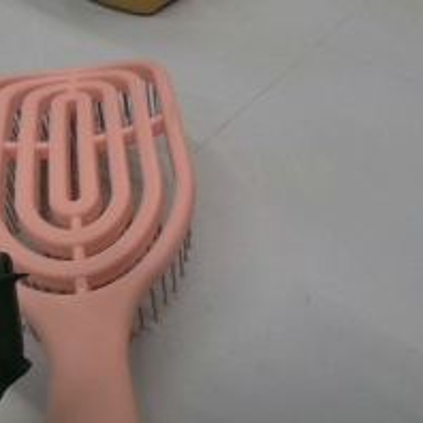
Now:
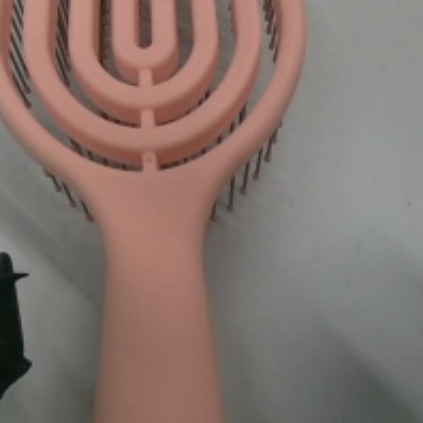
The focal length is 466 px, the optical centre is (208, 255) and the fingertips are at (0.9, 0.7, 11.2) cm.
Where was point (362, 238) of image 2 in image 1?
[271, 330]
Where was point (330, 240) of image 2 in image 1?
[244, 335]
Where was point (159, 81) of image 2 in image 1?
[87, 224]
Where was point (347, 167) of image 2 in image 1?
[253, 274]
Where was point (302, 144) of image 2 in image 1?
[215, 258]
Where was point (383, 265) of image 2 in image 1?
[292, 351]
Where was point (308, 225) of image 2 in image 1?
[224, 324]
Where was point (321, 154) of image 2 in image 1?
[231, 266]
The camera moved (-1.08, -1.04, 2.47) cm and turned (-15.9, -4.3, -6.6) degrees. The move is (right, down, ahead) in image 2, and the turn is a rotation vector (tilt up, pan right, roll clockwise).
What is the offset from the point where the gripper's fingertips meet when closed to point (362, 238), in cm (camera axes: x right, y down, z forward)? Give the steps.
Match in image 1: (271, 330)
Lens distortion: small
Corrected for the turn = (271, 330) rotated by (15.9, 4.3, 6.6) degrees = (305, 209)
Parallax in x = 305 - 362 = -57 px
Pixels from centre = 305 - 208 = 97 px
Depth = (focal length * move right - pixels from centre * move ahead) / parallax = (466 * (-1.08) - 97 * 2.47) / (-57) = (-503.28 - 239.59) / (-57) = -742.87 / (-57) = 13.0 cm
Right of the camera = (x - centre x) * depth / focal length = (362 - 208) * 13.0 / 466 = 4.3 cm
Down from the camera = (y - centre y) * depth / focal length = (238 - 255) * 13.0 / 466 = -0.5 cm
Offset = (right, down, depth) - fingertips = (4.3, -0.5, 13.0) - (0.9, 0.7, 11.2) = (3.4, -1.2, 1.8) cm
If I closed now, would that point be between the fingertips? no
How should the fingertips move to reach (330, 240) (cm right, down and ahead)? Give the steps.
Match in image 1: (244, 335)
Lens distortion: small
Corrected for the turn = (244, 335) rotated by (15.9, 4.3, 6.6) degrees = (277, 211)
Parallax in x = 277 - 330 = -53 px
Pixels from centre = 277 - 208 = 69 px
Depth = (focal length * move right - pixels from centre * move ahead) / parallax = (466 * (-1.08) - 69 * 2.47) / (-53) = (-503.28 - 170.43) / (-53) = -673.71 / (-53) = 12.7 cm
Right of the camera = (x - centre x) * depth / focal length = (330 - 208) * 12.7 / 466 = 3.3 cm
Down from the camera = (y - centre y) * depth / focal length = (240 - 255) * 12.7 / 466 = -0.4 cm
Offset = (right, down, depth) - fingertips = (3.3, -0.4, 12.7) - (0.9, 0.7, 11.2) = (2.4, -1.1, 1.5) cm
If I closed now, would that point be between the fingertips? no
